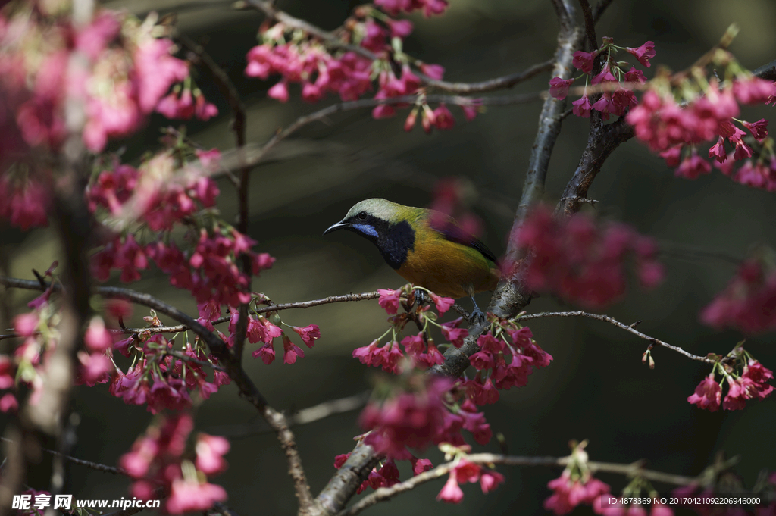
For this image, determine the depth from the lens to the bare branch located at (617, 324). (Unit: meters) 0.428 meters
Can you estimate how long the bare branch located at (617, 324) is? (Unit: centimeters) 11.3 centimeters
